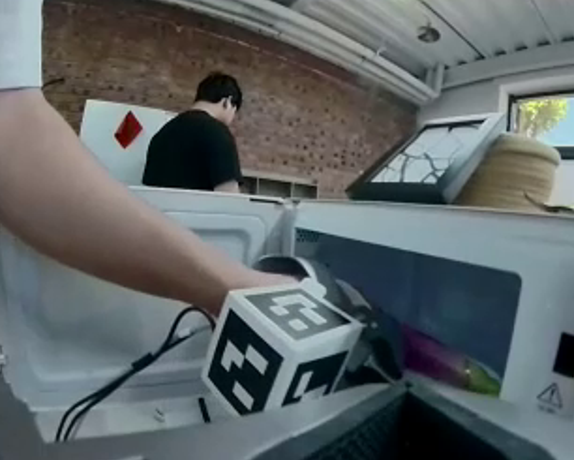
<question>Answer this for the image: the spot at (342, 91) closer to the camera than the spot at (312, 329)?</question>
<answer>No</answer>
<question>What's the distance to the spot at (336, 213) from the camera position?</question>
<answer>~0.3 meters</answer>
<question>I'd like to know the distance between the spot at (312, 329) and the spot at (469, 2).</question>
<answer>~2.6 meters</answer>
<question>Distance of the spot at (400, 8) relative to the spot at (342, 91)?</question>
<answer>~0.9 meters</answer>
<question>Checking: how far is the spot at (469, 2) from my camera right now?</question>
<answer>~1.5 meters</answer>
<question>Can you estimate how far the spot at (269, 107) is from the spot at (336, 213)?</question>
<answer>~2.4 meters</answer>
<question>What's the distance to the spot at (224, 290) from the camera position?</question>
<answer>~0.2 meters</answer>
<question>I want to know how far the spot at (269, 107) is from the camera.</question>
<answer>~2.4 meters</answer>
